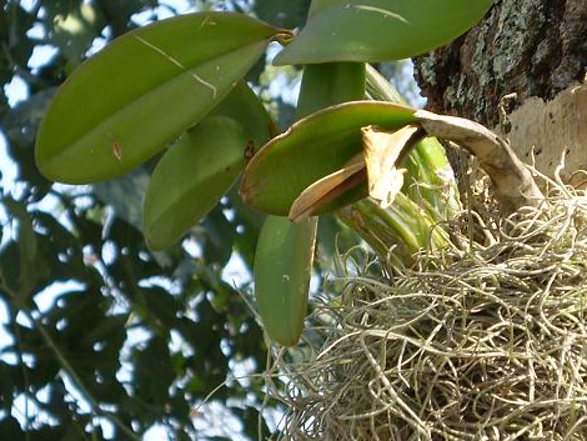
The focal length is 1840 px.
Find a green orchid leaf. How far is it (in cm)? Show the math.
Pixel: (146, 94)
Edge pixels: (39, 164), (259, 21)
Apparent size = sqrt((259 - 39)^2 + (164 - 21)^2) = 262 px
Real size ≈ 18.1 cm
Depth = focal length * real size / apparent size = 1840 * 18.1 / 262 = 127.1 cm
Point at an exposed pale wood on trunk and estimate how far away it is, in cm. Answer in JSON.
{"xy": [576, 161], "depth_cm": 126.5}
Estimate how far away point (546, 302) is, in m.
1.184
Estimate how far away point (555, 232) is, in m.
1.199
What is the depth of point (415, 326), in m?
1.195
